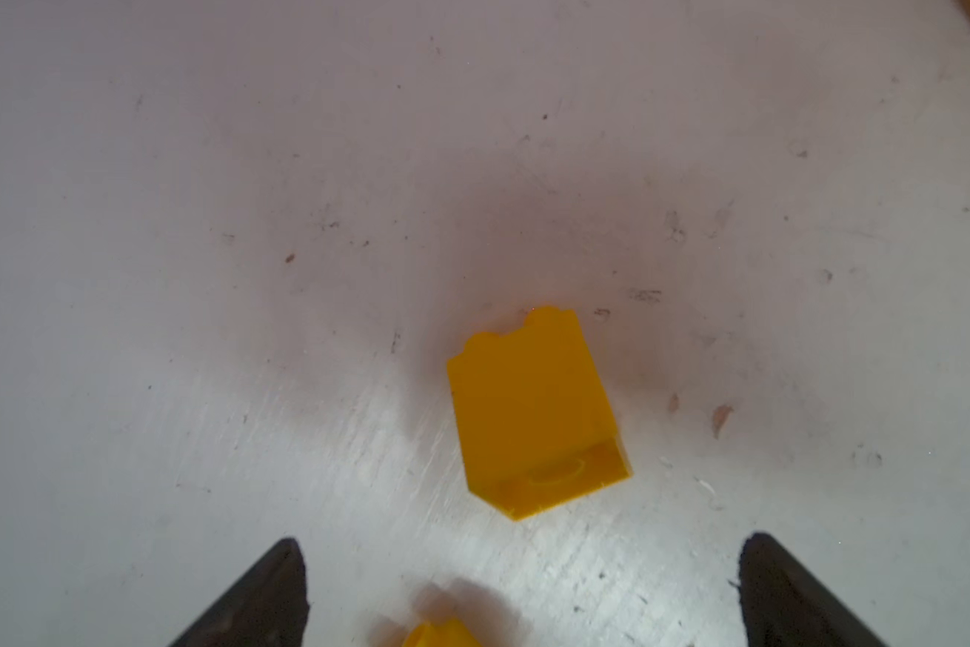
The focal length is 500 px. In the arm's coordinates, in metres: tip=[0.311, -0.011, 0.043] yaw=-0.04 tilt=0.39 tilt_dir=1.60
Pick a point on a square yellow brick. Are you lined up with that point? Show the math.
Square yellow brick: pixel (543, 452)
Spot straight below the gripper: (513, 510)
Gap right in the image ≈ 0.006 m
Gap up in the image ≈ 0.020 m
Image right, in the arm's axes = (cos(yaw), sin(yaw)) = (cos(-0.04), sin(-0.04)) = (0.999, -0.040)
Image up, in the arm's axes = (-sin(yaw), cos(yaw)) = (0.040, 0.999)
Move = gap right · image right + gap up · image up = 0.006 · (0.999, -0.040) + 0.020 · (0.040, 0.999) = (0.007, 0.020) m
Target = tip + move = (0.311, -0.011) + (0.007, 0.020) = (0.318, 0.009) m
Length of the move = √(0.007² + 0.020²) = 0.021 m
Lined up (within 0.02 m)? 0.021 ≥ 0.02, so no
